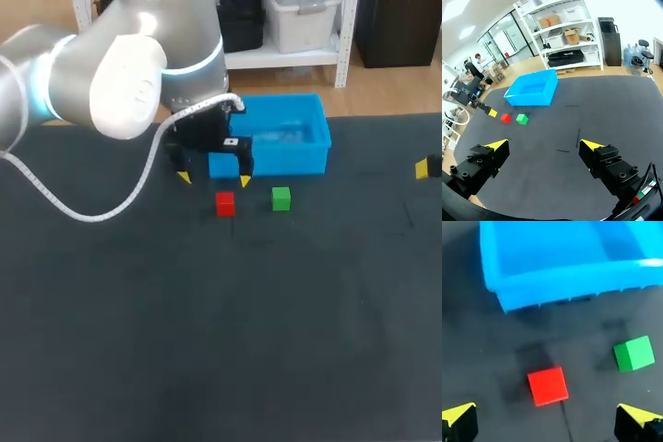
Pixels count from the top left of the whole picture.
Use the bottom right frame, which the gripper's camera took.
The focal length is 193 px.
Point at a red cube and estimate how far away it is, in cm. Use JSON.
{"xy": [546, 385], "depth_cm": 16.3}
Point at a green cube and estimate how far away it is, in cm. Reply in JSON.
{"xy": [635, 352], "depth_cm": 17.4}
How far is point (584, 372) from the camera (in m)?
0.195
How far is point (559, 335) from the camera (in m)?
0.201
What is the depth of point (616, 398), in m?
0.190
